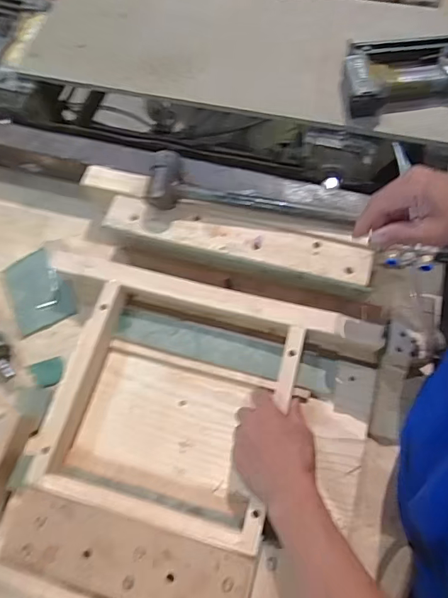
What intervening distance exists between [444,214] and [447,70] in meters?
0.330

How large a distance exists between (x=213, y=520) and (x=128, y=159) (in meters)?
0.538

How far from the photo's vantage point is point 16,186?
82.0 centimetres

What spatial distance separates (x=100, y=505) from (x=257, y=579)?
19.7 cm

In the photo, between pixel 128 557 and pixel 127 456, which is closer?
pixel 128 557

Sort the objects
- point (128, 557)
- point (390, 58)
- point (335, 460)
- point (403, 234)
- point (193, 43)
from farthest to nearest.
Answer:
point (193, 43) > point (390, 58) > point (335, 460) > point (128, 557) > point (403, 234)

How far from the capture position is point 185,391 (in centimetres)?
65.1

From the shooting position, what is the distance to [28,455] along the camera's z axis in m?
0.630

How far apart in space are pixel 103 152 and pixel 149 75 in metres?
0.149

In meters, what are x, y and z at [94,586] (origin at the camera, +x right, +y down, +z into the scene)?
(-0.139, 0.310, 0.528)

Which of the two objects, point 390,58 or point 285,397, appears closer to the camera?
point 285,397

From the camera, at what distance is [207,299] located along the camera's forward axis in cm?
63.4

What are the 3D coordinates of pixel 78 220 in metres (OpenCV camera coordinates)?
(-0.245, -0.137, 0.782)

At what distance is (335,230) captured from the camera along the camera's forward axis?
0.636m

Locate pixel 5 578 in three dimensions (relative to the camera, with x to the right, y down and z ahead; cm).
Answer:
(-23.8, 30.4, 53.9)

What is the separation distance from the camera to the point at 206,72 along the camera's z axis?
715 mm

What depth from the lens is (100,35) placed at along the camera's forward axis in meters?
0.753

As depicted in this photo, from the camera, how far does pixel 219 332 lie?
66.2 centimetres

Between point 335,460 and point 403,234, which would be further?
point 335,460

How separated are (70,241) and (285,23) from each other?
51.3 centimetres

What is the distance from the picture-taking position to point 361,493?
58.8cm

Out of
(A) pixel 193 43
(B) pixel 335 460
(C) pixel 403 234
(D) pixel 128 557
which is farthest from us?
(A) pixel 193 43

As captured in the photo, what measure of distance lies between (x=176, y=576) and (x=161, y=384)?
0.229m
